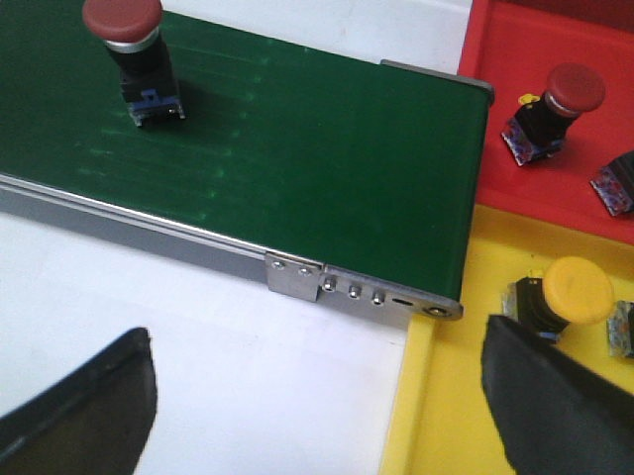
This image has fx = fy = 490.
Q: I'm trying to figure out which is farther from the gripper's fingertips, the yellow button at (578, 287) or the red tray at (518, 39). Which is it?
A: the red tray
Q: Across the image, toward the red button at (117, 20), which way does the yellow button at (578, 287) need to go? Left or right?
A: left
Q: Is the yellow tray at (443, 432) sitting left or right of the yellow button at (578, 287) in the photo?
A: left
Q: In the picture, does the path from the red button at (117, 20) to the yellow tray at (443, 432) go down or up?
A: down
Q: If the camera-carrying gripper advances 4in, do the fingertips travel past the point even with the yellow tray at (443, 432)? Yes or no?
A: no
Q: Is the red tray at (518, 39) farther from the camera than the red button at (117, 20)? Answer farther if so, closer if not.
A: farther
